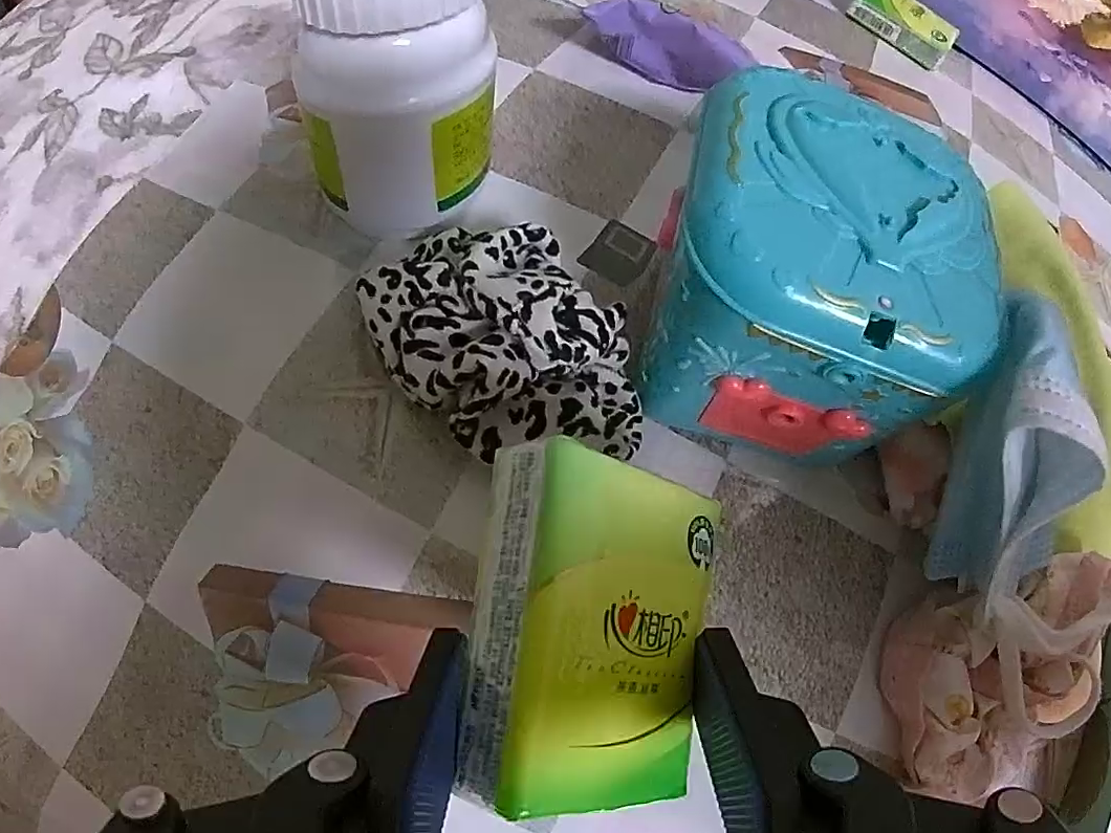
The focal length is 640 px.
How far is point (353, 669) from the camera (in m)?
0.163
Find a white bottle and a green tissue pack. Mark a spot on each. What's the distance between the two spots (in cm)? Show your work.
White bottle: at (394, 47), depth ≈ 12.7 cm
Green tissue pack: at (597, 557), depth ≈ 10.8 cm
Difference in the image plane ≈ 12.9 cm
Depth difference = 12.7 - 10.8 = 1.9 cm
Distance = sqrt(difference in the image plane^2 + depth difference^2) = sqrt(12.9^2 + 1.9^2) = 13.0 cm
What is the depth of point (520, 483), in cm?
11.2
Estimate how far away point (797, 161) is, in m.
0.121
